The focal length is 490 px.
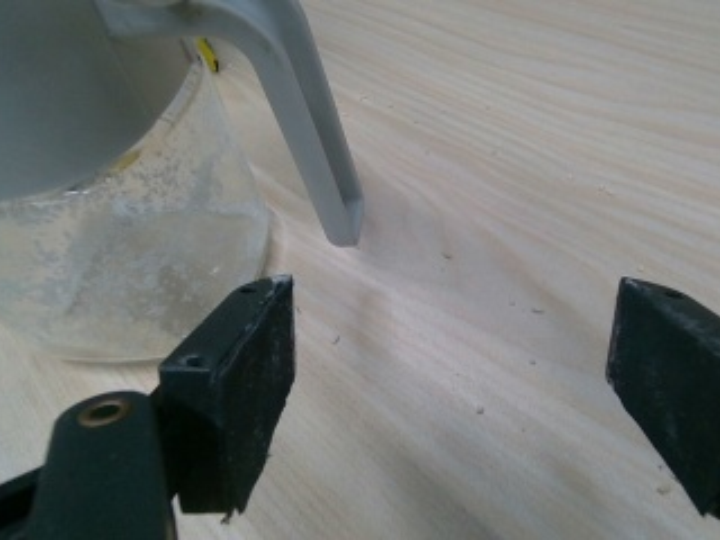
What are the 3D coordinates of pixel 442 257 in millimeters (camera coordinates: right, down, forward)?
(28, -4, 163)

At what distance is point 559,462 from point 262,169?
0.156m

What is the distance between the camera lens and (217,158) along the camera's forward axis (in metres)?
0.138

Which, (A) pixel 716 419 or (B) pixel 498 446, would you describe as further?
(B) pixel 498 446

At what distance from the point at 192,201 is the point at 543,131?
14.2cm

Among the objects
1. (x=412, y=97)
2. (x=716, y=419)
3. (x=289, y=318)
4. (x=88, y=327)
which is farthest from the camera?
(x=412, y=97)

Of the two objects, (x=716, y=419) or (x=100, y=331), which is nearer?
(x=716, y=419)

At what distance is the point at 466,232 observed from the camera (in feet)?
0.552

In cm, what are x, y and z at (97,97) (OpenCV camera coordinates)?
(-5.0, -3.3, 9.9)

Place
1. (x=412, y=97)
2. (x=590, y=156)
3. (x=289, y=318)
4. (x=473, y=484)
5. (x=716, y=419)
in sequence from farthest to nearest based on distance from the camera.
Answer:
(x=412, y=97), (x=590, y=156), (x=473, y=484), (x=289, y=318), (x=716, y=419)

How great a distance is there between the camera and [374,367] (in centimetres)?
14.1

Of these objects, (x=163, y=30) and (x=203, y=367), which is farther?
(x=163, y=30)

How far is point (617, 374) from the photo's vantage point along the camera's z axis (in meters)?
0.091

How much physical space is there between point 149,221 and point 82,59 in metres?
0.041

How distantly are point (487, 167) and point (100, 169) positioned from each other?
13.3 centimetres

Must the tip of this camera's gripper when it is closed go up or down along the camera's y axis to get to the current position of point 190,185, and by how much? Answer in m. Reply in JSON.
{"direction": "up", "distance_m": 0.028}

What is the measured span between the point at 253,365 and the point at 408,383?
0.068m

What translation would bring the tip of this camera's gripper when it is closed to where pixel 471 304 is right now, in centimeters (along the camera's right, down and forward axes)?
(1.5, 0.4, 3.8)

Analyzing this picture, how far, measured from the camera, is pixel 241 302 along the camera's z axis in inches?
3.36

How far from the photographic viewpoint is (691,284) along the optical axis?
0.140m

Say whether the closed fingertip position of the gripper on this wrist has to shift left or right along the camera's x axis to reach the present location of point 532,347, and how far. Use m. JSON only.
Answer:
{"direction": "right", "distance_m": 0.030}

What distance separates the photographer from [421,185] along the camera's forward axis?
0.615 ft

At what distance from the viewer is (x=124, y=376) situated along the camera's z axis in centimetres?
15.2

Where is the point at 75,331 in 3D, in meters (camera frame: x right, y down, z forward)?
(-0.078, 0.017, 0.141)

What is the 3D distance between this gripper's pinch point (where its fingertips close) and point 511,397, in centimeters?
3.9

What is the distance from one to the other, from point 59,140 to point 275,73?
43 millimetres

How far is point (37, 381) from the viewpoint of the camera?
0.158 meters
